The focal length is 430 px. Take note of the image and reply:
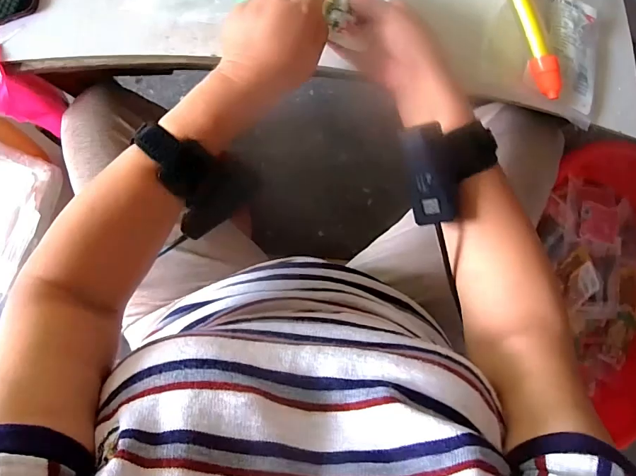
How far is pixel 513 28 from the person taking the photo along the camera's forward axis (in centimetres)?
38.3

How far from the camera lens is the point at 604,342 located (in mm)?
852

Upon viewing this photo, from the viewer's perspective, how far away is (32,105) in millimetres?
407

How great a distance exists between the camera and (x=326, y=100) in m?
0.833

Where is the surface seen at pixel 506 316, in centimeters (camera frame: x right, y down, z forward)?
(13.9, 5.7, 29.2)

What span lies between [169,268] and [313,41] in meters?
0.272

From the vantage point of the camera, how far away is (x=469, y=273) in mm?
318

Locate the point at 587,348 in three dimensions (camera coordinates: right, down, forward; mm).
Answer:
(640, 258, 851)

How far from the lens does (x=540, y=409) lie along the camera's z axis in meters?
0.220

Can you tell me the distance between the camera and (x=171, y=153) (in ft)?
0.895

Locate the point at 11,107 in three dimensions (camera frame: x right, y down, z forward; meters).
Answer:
(-0.347, -0.152, 0.388)

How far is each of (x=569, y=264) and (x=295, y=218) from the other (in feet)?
1.974

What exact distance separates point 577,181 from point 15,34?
1012 mm

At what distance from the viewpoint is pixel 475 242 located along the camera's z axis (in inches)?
12.13

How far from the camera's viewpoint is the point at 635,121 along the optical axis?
396mm
